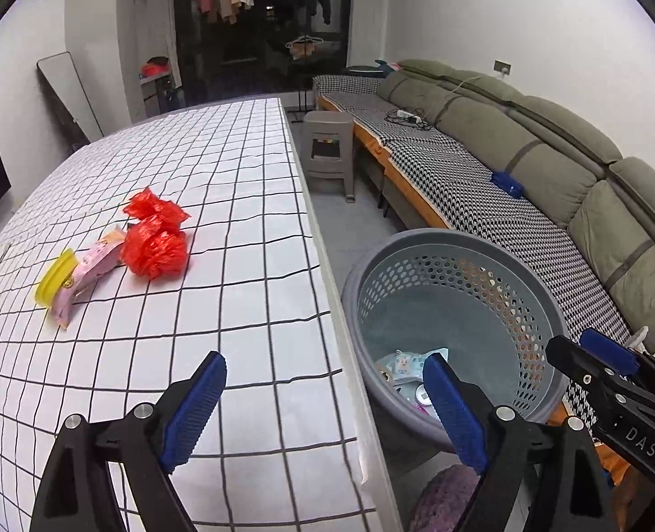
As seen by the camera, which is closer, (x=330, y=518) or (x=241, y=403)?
(x=330, y=518)

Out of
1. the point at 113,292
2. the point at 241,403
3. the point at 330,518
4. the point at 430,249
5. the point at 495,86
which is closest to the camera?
the point at 330,518

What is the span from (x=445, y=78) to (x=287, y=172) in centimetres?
211.6

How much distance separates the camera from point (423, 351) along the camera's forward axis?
0.451 m

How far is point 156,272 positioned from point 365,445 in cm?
21.4

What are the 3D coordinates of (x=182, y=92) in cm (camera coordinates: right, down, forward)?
(-177.9, -218.3, 261.2)

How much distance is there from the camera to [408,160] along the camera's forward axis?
3.707 feet

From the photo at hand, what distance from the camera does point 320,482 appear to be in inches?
4.74

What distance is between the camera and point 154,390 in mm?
155

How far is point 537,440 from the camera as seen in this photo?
0.050m

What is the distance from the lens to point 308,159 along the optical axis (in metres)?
1.581

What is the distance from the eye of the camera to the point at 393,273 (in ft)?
1.135

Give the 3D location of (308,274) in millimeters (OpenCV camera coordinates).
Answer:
(-16, 7, 232)

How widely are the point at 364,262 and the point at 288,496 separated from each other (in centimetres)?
22.4

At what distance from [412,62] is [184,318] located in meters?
2.880

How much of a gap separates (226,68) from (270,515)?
12.842 ft

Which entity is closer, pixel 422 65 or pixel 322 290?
pixel 322 290

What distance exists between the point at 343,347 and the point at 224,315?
0.095 m

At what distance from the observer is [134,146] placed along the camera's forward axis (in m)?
0.543

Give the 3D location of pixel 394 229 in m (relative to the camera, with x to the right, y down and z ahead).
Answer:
(0.372, -0.206, 1.507)

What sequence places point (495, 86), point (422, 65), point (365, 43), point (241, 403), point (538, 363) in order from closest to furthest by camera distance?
point (241, 403)
point (538, 363)
point (495, 86)
point (422, 65)
point (365, 43)

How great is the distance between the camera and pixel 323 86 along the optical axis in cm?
231.2
